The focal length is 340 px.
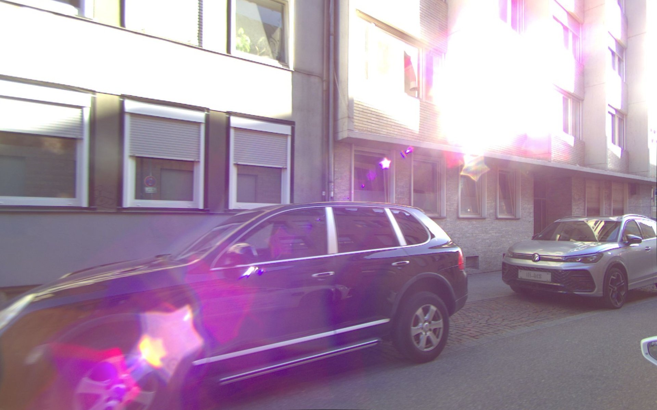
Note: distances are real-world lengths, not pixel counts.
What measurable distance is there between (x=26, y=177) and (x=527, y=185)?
1810cm

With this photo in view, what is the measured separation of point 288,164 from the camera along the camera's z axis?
6531 millimetres

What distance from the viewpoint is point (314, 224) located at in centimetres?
327

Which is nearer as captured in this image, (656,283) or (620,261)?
(620,261)

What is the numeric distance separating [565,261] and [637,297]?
7.22ft

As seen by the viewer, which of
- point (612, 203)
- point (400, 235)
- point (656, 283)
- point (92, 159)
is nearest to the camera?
point (400, 235)

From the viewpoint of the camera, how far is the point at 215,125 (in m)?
5.85

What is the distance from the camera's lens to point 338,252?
10.6 ft

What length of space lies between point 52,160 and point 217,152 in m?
11.6

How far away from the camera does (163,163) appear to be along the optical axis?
5.56 metres

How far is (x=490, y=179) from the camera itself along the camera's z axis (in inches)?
395

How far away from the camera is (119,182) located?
16.8 ft

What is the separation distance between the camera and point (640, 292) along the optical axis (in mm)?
7113

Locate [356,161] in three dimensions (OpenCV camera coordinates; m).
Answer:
(0.87, -1.53, 11.61)

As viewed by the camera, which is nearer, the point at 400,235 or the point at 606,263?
the point at 400,235

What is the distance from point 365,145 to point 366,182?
4.65 meters

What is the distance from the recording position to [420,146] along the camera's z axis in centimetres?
779

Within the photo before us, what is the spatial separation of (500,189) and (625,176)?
21.8ft

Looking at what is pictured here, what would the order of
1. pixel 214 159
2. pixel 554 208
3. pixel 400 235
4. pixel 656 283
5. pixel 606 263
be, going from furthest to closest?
pixel 554 208 > pixel 656 283 > pixel 606 263 > pixel 214 159 > pixel 400 235

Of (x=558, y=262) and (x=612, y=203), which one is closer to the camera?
(x=558, y=262)

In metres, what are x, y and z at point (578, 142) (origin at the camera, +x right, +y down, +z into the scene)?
(9.05, -2.27, 12.33)

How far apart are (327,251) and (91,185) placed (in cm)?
403

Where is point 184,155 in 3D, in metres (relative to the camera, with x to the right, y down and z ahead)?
(-2.43, -0.82, 5.60)
